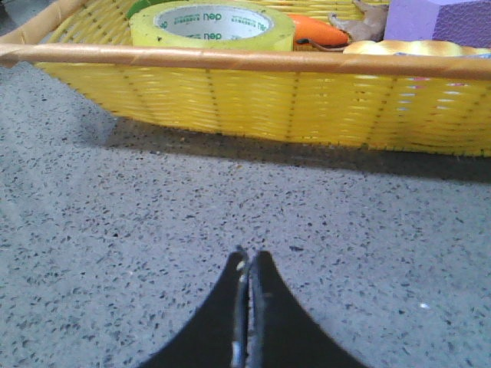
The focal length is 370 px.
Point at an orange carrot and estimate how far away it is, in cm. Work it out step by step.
Pixel: (311, 28)
Edge pixels: (316, 42), (319, 20)
Size in pixels = √((319 − 316)² + (42 − 20)²) = 22 px
True size ≈ 2.0 cm
Distance from the camera = focal length × true size / size in pixels = 370 × 2.0 / 22 = 33.6 cm
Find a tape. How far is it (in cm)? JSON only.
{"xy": [200, 23], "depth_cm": 29.7}
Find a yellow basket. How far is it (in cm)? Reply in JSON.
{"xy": [426, 103], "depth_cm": 18.6}
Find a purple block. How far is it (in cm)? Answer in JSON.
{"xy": [461, 22], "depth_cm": 28.2}
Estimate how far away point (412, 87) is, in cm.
17.7
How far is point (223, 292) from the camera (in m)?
0.088
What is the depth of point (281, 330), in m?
0.073
